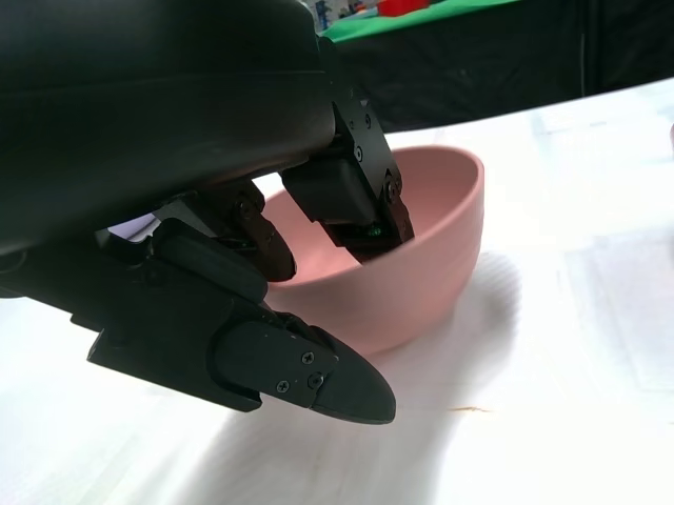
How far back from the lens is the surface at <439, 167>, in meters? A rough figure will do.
About 0.20 m.
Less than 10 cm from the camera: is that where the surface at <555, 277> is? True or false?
False.
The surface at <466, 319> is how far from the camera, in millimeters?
About 183 mm.
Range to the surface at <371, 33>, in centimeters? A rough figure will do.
About 74 cm.
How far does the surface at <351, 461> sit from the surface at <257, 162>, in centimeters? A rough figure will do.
About 11 cm.
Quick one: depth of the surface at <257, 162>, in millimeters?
About 76 mm.
